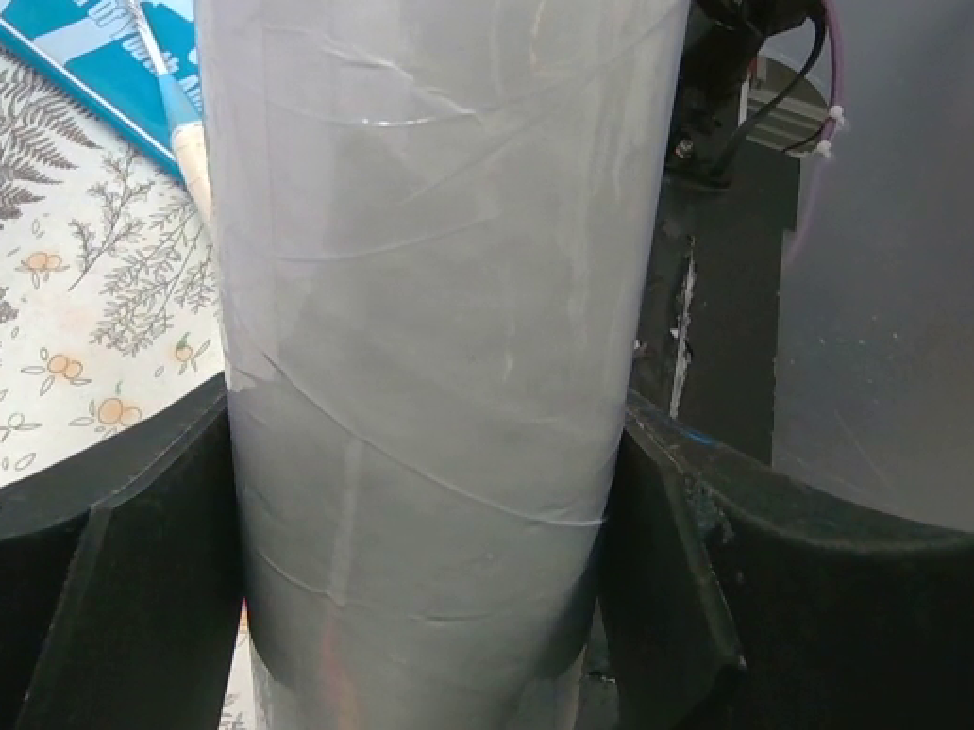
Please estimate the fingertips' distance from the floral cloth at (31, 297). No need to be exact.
30 cm
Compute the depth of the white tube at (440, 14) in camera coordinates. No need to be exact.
7 cm
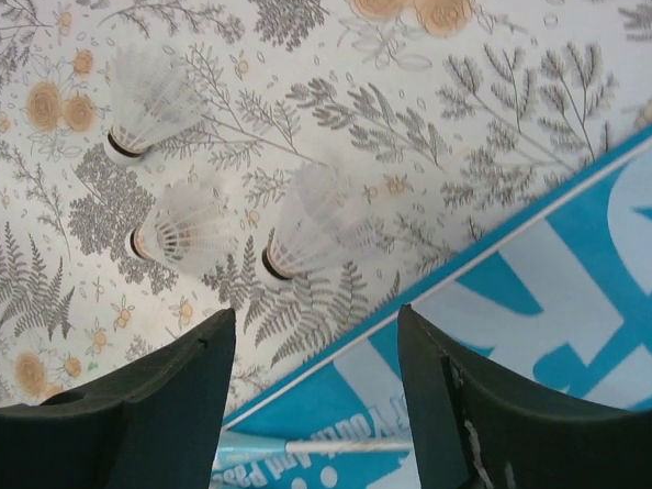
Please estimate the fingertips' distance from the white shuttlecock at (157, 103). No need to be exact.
24 cm
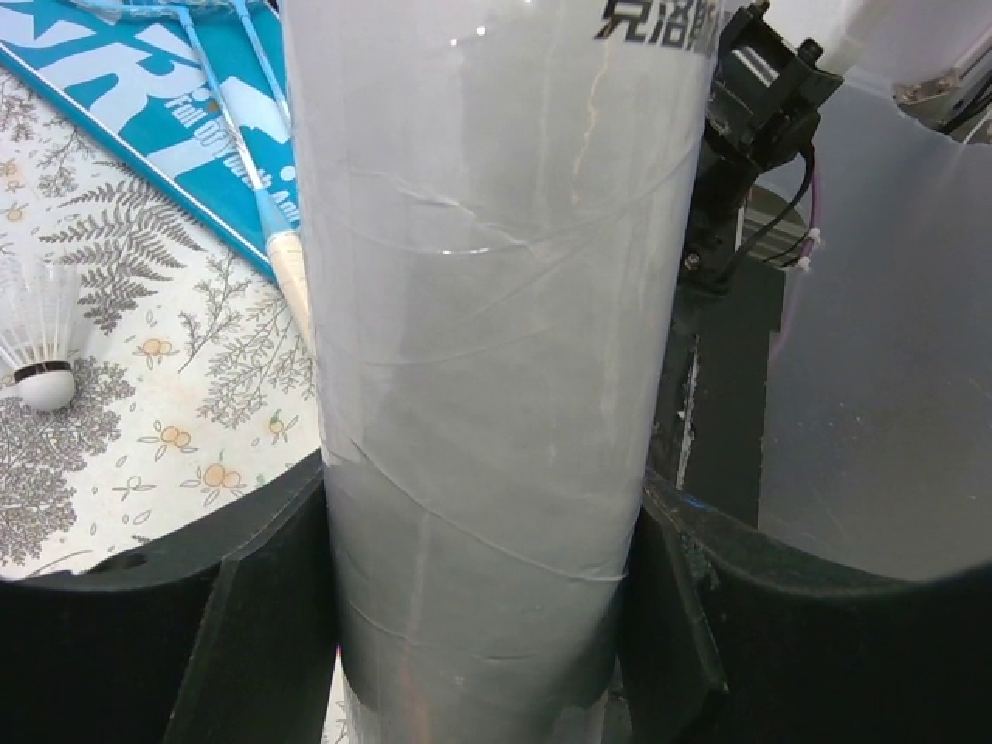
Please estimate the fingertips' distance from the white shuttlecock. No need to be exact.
34 cm
